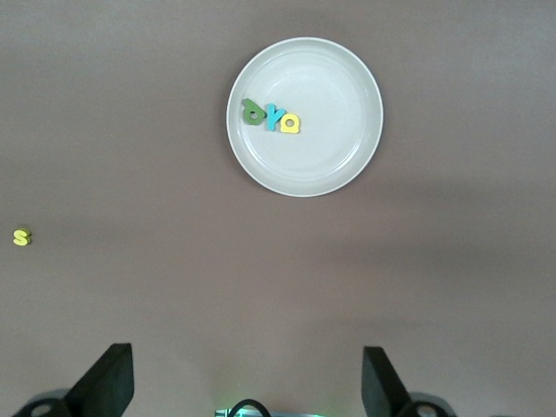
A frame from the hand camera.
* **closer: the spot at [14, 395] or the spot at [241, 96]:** The spot at [241, 96].
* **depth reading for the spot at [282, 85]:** 50.1 centimeters.
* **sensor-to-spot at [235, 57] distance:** 49.5 centimeters.
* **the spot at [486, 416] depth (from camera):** 67.0 centimeters.
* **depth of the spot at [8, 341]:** 63.6 centimeters.
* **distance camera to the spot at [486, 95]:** 50.6 centimeters.
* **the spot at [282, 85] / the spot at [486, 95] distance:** 26.6 centimeters.
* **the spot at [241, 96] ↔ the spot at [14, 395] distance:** 64.8 centimeters.
